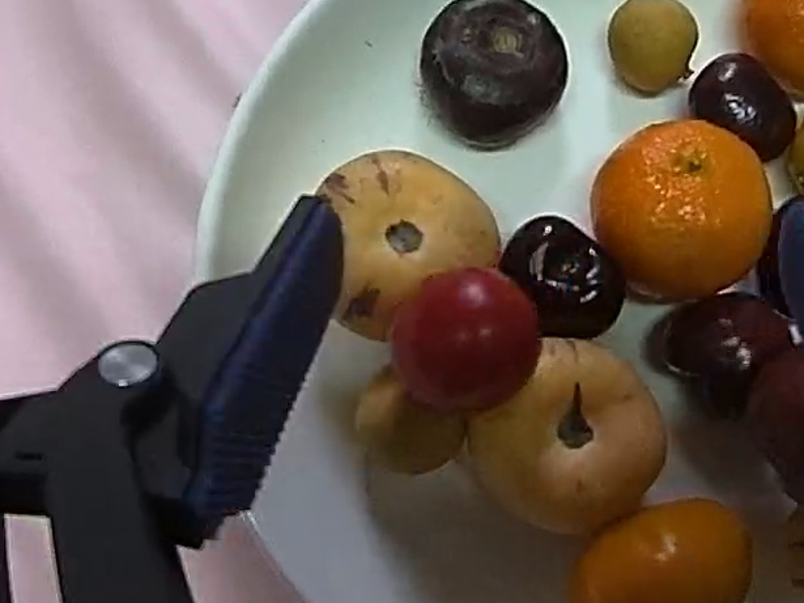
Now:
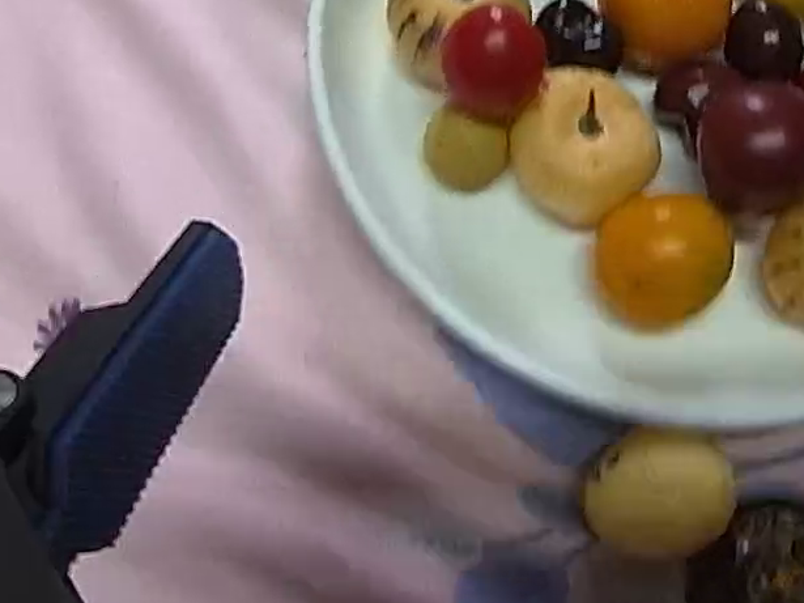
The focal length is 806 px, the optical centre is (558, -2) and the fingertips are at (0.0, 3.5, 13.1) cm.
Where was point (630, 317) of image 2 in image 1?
out of view
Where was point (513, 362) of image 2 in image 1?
out of view
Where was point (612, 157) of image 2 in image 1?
[604, 474]
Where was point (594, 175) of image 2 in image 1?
[581, 498]
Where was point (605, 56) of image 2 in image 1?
[600, 308]
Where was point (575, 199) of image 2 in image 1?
[556, 516]
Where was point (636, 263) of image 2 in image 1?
[630, 586]
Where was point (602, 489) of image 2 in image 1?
out of view
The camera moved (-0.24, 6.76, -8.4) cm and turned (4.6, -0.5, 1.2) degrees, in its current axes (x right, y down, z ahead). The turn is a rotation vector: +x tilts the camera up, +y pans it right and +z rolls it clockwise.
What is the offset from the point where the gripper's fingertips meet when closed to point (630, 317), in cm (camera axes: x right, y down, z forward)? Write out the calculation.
In image 1: out of view, so can't triangulate
Depth ≈ 21.1 cm
Right of the camera ≈ 2.0 cm
Down from the camera ≈ 8.9 cm
From the fingertips = (right, down, depth) - fingertips = (2.0, 8.9, 21.1) - (0.0, 3.5, 13.1) = (2.0, 5.4, 8.0) cm
Would the fingertips close on that exact spot? no
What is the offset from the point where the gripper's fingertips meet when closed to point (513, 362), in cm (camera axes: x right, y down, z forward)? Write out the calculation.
In image 1: out of view, so can't triangulate
Depth ≈ 18.2 cm
Right of the camera ≈ -1.1 cm
Down from the camera ≈ 8.9 cm
From the fingertips = (right, down, depth) - fingertips = (-1.1, 8.9, 18.2) - (0.0, 3.5, 13.1) = (-1.1, 5.4, 5.1) cm
Would the fingertips close on that exact spot? no
